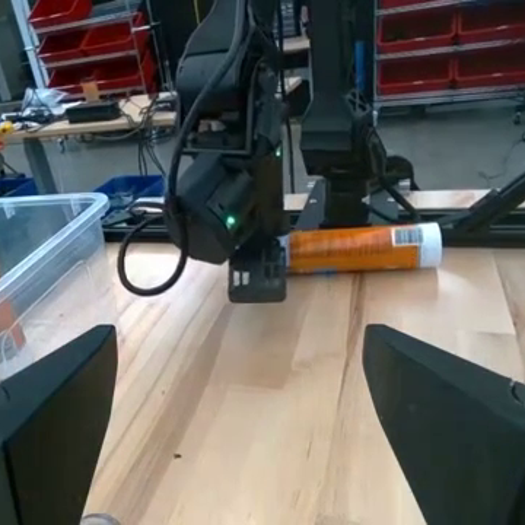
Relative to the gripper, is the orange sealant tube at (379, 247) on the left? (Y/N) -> N
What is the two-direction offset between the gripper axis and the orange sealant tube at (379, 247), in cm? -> right by 18.2 and down by 9.8
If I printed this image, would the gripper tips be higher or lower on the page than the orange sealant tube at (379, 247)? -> lower
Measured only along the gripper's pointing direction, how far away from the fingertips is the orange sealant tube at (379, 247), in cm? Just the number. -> 39.0
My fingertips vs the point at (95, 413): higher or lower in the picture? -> higher
